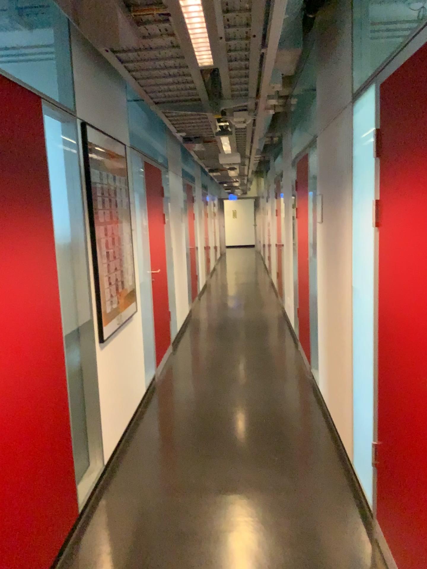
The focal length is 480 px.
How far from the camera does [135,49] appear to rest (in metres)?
2.06

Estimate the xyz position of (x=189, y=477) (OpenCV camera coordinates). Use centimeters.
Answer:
(-14, 121, 288)

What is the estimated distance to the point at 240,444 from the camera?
10.8 ft

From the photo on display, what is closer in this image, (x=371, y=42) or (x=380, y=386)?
(x=380, y=386)

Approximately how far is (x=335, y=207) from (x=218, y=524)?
2017mm

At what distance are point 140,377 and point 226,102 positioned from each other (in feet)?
7.76

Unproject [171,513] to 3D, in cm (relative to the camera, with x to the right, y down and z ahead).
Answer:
(-22, 127, 256)

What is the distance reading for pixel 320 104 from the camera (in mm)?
3178

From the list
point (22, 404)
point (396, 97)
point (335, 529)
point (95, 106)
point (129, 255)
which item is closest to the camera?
point (396, 97)

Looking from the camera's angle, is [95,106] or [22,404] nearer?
[22,404]

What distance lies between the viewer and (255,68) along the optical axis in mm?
2412

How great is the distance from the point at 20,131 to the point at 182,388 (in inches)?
117

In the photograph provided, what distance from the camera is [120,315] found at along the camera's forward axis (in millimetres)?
3361

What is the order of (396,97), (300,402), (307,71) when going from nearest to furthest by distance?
(396,97), (307,71), (300,402)

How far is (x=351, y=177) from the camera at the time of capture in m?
2.61

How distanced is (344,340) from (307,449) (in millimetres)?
805

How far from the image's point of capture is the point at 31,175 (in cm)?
196

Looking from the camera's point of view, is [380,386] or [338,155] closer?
[380,386]

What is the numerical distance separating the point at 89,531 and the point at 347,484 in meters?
1.46

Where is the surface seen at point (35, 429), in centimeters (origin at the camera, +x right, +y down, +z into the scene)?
(-74, 63, 199)

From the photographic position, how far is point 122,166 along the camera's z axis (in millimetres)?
3516

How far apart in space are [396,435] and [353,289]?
35.5 inches

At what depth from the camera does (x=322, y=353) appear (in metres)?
3.65
